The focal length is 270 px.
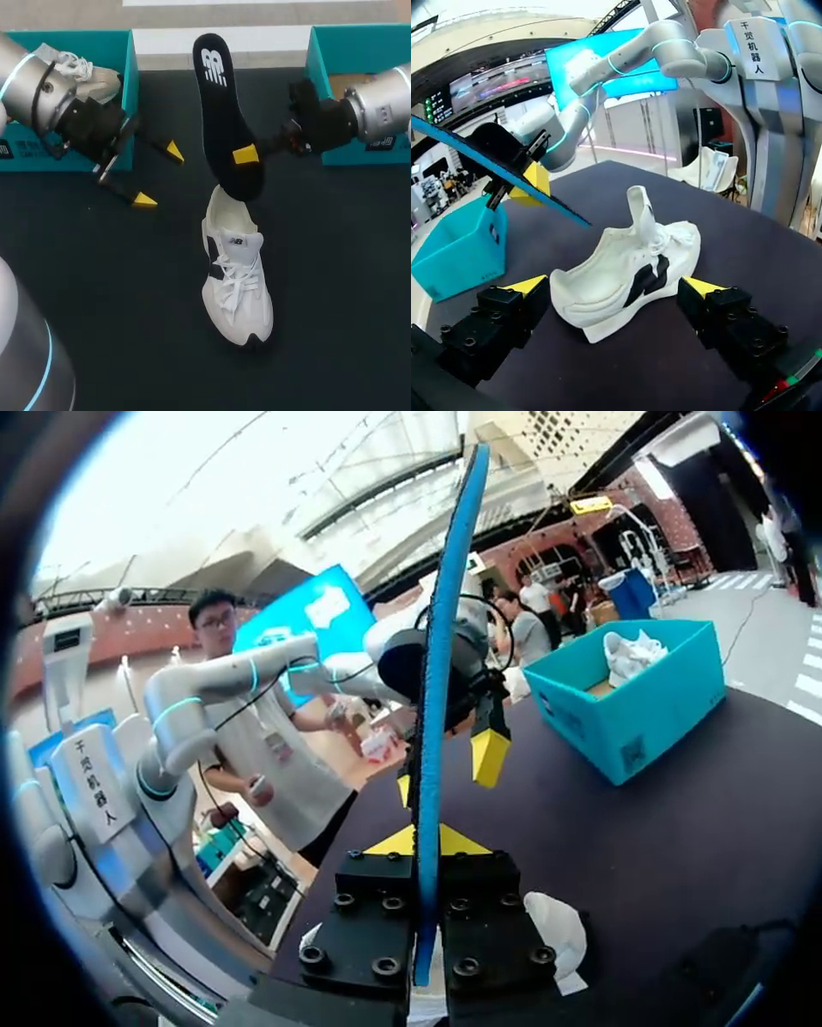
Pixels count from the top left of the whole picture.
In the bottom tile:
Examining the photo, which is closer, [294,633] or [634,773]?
[634,773]

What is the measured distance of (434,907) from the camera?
75mm

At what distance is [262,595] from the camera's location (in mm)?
4504

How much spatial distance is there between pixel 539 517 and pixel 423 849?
25.089 ft

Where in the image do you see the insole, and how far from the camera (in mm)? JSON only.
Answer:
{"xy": [443, 667], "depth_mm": 71}

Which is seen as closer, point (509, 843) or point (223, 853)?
point (509, 843)

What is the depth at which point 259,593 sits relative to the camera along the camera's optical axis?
173.32 inches

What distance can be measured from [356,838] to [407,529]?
21.566ft

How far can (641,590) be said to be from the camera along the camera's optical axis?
218.1 centimetres

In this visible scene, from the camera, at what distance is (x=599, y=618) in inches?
145.33

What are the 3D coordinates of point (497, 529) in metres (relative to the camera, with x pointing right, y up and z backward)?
(1.751, 5.141, -5.475)

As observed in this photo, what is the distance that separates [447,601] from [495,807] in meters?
0.439

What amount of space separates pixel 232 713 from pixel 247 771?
0.198 metres

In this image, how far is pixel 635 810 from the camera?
10.12 inches

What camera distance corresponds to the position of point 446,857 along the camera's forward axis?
3.28 inches

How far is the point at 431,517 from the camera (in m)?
4.930

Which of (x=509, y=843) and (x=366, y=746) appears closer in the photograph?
(x=509, y=843)

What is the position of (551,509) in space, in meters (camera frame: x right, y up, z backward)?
(3.063, 5.432, -4.579)
